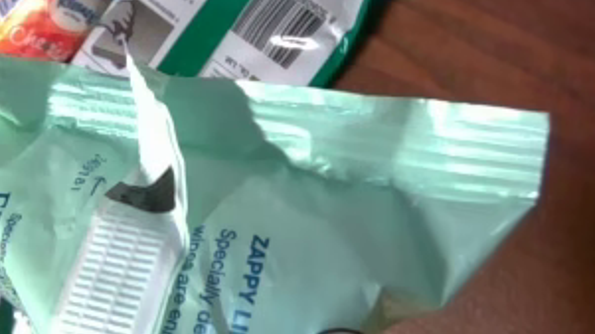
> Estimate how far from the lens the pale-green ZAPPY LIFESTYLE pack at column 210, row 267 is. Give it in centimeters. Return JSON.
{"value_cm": 7.7}
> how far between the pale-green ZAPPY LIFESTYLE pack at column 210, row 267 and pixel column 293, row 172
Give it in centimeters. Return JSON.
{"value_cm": 2.3}
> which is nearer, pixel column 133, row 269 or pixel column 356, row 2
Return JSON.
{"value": "pixel column 133, row 269"}
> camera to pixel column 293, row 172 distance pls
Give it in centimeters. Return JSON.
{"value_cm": 9.4}
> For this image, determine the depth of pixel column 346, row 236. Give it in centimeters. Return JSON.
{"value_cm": 8.5}
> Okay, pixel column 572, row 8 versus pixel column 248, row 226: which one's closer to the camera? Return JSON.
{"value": "pixel column 248, row 226"}
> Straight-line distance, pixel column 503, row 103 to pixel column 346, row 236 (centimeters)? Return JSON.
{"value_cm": 19.1}
